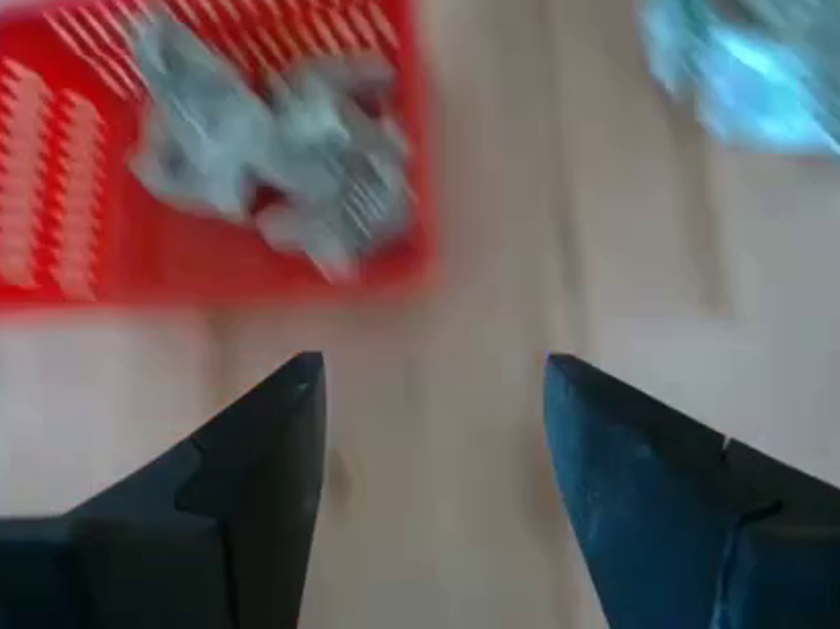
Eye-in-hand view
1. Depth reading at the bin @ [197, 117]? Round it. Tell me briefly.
About 23 centimeters.
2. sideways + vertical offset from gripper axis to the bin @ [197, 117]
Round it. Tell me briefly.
7 centimeters left and 3 centimeters up.
